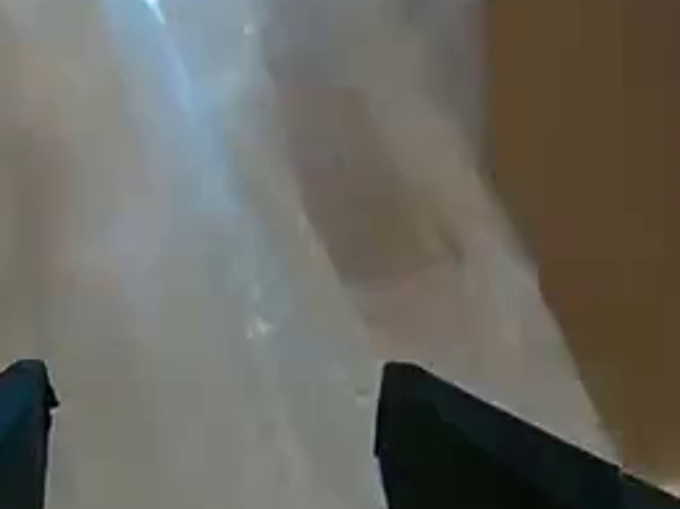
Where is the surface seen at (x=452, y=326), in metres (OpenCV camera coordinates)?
(0.031, 0.021, 0.259)

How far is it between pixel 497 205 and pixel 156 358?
0.12 meters

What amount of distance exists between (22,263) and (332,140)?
103 millimetres

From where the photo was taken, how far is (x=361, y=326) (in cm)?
25.0

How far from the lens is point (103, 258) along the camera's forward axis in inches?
9.18

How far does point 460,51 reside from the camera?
29.6 cm

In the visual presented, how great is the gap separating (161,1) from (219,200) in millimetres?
71

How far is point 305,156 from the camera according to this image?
26.4cm

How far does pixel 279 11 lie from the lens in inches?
11.06

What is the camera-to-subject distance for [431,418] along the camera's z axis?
0.09m

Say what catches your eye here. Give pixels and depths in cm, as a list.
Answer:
- wrap [187,187]: 24.9 cm

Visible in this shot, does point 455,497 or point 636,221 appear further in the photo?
point 636,221

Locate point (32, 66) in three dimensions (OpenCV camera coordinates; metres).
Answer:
(-0.093, -0.057, 0.247)

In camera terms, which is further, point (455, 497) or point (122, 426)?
point (122, 426)

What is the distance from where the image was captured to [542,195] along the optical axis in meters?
0.27

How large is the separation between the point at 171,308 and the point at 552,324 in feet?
0.37

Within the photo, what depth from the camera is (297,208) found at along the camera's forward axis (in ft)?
0.84
